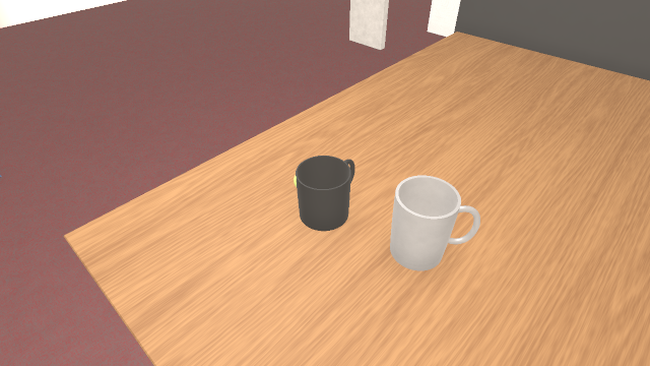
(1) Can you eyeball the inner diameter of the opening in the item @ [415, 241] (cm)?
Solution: 9
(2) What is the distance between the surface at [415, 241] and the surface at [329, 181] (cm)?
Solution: 22
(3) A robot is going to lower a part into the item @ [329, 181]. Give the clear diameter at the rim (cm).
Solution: 9
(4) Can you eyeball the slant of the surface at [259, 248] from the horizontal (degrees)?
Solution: 0
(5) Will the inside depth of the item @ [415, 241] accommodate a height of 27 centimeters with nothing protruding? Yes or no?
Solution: no
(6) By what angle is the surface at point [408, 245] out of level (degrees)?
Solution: 88
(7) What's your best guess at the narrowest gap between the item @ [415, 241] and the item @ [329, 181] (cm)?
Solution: 9
